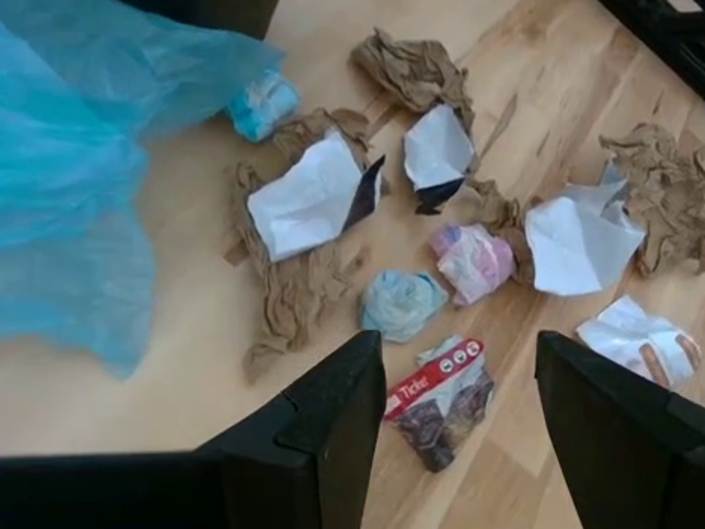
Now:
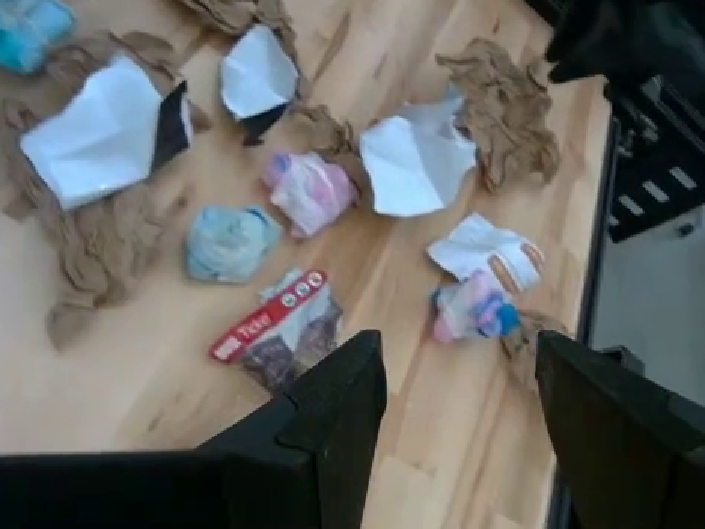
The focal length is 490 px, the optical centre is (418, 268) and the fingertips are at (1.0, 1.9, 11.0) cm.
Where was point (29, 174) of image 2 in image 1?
[249, 227]
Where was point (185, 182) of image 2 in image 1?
[362, 242]
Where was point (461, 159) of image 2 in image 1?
[626, 244]
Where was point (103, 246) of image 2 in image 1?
[295, 296]
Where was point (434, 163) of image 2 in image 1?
[597, 246]
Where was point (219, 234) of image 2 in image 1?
[396, 296]
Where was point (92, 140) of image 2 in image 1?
[305, 204]
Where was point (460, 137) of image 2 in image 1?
[627, 223]
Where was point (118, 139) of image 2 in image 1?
[324, 203]
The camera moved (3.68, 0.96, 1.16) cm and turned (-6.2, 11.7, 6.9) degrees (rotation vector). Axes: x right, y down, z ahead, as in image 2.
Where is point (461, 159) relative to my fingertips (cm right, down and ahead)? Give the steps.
In image 1: (626, 244)
Lens distortion: small
Corrected for the turn = (626, 244) rotated by (6.2, -11.7, -6.9) degrees = (511, 176)
Disparity in x = 511 - 461 = 50 px
Pixels from centre = 511 - 418 = 93 px
Depth = (focal length · move right - pixels from centre · move ahead) / disparity = (490 · 3.68 - 93 · 1.16) / 50 = (1803.2 - 107.88) / 50 = 1695.32 / 50 = 33.9 cm
Right of the camera = (x - centre x) · depth / focal length = (461 - 418) · 33.9 / 490 = 3.0 cm
Down from the camera = (y - centre y) · depth / focal length = (159 - 268) · 33.9 / 490 = -7.5 cm
Offset = (right, down, depth) - fingertips = (3.0, -7.5, 33.9) - (1.0, 1.9, 11.0) = (2.0, -9.4, 22.9) cm
Between the fingers? no
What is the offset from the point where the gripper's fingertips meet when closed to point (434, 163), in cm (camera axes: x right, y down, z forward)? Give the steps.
In image 1: (597, 246)
Lens distortion: small
Corrected for the turn = (597, 246) rotated by (6.2, -11.7, -6.9) degrees = (485, 180)
Disparity in x = 485 - 434 = 51 px
Pixels from centre = 485 - 418 = 67 px
Depth = (focal length · move right - pixels from centre · move ahead) / disparity = (490 · 3.68 - 67 · 1.16) / 51 = (1803.2 - 77.72) / 51 = 1725.48 / 51 = 33.8 cm
Right of the camera = (x - centre x) · depth / focal length = (434 - 418) · 33.8 / 490 = 1.1 cm
Down from the camera = (y - centre y) · depth / focal length = (163 - 268) · 33.8 / 490 = -7.2 cm
Offset = (right, down, depth) - fingertips = (1.1, -7.2, 33.8) - (1.0, 1.9, 11.0) = (0.1, -9.1, 22.8) cm
Between the fingers? no
